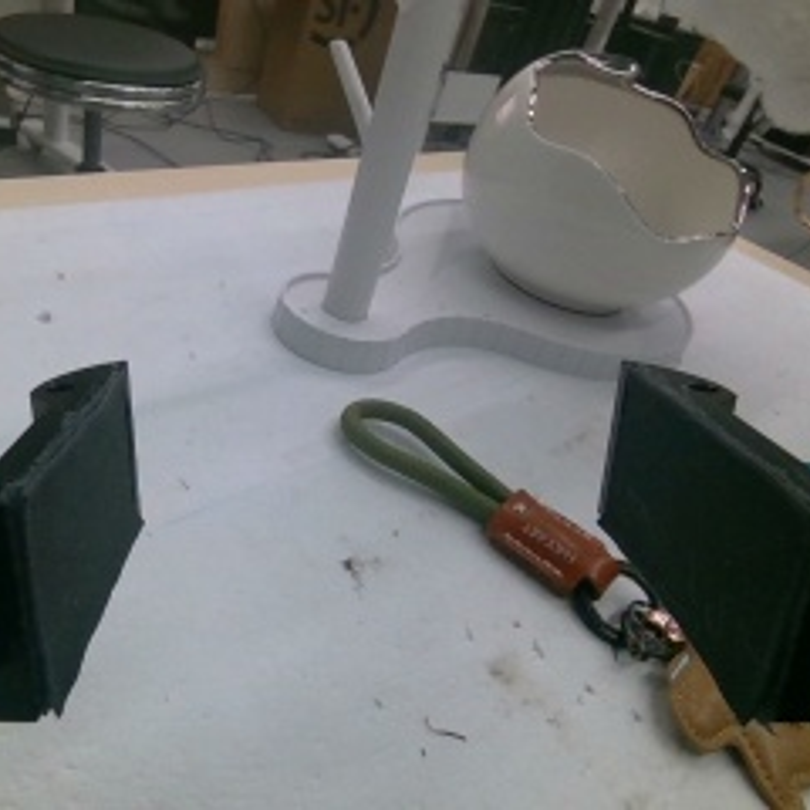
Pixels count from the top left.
### Would cropping away the right half of this picture keep the white egg-shaped bowl near x=609, y=204 in view?
no

### If the robot turns its camera a little to the right, does the keychain move toward the middle of the view?
yes

### If the robot kept only the right half of the image, would the keychain still be visible?
yes

